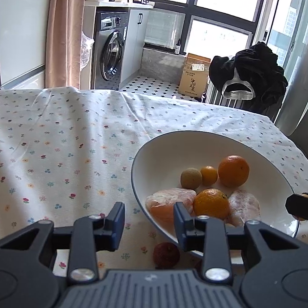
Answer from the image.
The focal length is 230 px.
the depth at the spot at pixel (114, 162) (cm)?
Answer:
Around 29.8 cm
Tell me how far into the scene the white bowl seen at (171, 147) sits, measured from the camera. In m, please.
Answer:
Around 0.298 m
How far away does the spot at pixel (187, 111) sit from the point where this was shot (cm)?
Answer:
Around 46.3 cm
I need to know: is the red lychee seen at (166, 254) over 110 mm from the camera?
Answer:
Yes
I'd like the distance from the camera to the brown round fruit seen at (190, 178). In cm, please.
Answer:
Around 26.6 cm
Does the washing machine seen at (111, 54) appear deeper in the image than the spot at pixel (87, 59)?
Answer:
Yes
